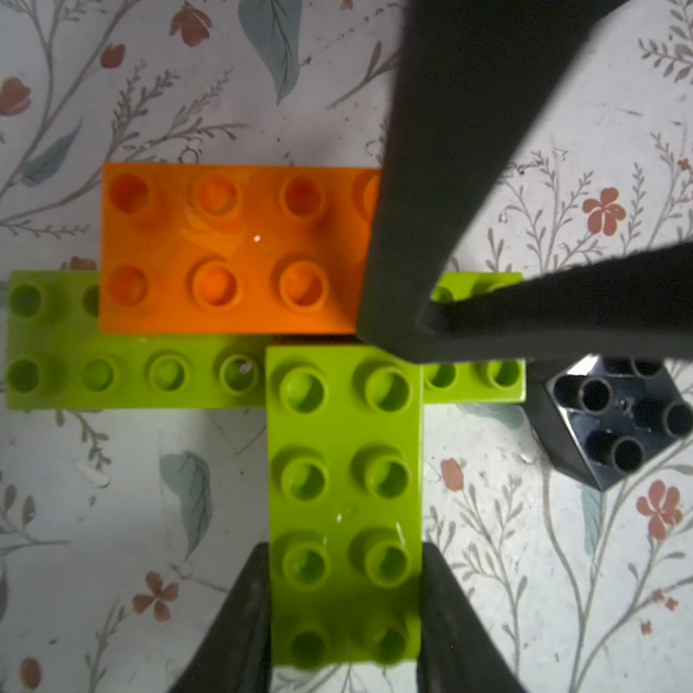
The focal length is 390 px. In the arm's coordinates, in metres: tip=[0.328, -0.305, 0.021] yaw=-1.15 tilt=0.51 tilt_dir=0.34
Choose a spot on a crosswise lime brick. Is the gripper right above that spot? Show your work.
Crosswise lime brick: at (344, 469)
Where the gripper would land: (352, 562)
Gap right in the picture ~ -0.002 m
Gap up in the picture ~ 0.026 m
Picture right, in the arm's axes = (cos(yaw), sin(yaw)) = (cos(-1.15), sin(-1.15)) = (0.408, -0.913)
Picture up, in the arm's axes = (-sin(yaw), cos(yaw)) = (0.913, 0.408)
Move = gap right * picture right + gap up * picture up = -0.002 * (0.408, -0.913) + 0.026 * (0.913, 0.408) = (0.023, 0.012) m
New position = tip + move = (0.328, -0.305) + (0.023, 0.012) = (0.351, -0.293) m
Length of the move = sqrt(0.023**2 + 0.012**2) = 0.026 m
Lined up (within 0.02 m)? 0.026 >= 0.02, so no
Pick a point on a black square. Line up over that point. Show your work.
Black square: at (617, 413)
Where the gripper would land: (352, 562)
Gap right in the picture ~ 0.068 m
Gap up in the picture ~ 0.033 m
Picture right, in the arm's axes = (cos(yaw), sin(yaw)) = (cos(-1.15), sin(-1.15)) = (0.408, -0.913)
Picture up, in the arm's axes = (-sin(yaw), cos(yaw)) = (0.913, 0.408)
Move = gap right * picture right + gap up * picture up = 0.068 * (0.408, -0.913) + 0.033 * (0.913, 0.408) = (0.058, -0.049) m
New position = tip + move = (0.328, -0.305) + (0.058, -0.049) = (0.386, -0.354) m
Length of the move = sqrt(0.058**2 + (-0.049)**2) = 0.076 m
Lined up already (within 0.02 m)? 0.076 >= 0.02, so no
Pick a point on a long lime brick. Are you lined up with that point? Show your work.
Long lime brick: at (136, 372)
Where the gripper would land: (352, 562)
Gap right in the picture ~ -0.048 m
Gap up in the picture ~ 0.044 m
Picture right, in the arm's axes = (cos(yaw), sin(yaw)) = (cos(-1.15), sin(-1.15)) = (0.408, -0.913)
Picture up, in the arm's axes = (-sin(yaw), cos(yaw)) = (0.913, 0.408)
Move = gap right * picture right + gap up * picture up = -0.048 * (0.408, -0.913) + 0.044 * (0.913, 0.408) = (0.021, 0.062) m
New position = tip + move = (0.328, -0.305) + (0.021, 0.062) = (0.349, -0.243) m
Length of the move = sqrt(0.021**2 + 0.062**2) = 0.065 m
Lined up (within 0.02 m)? 0.065 >= 0.02, so no
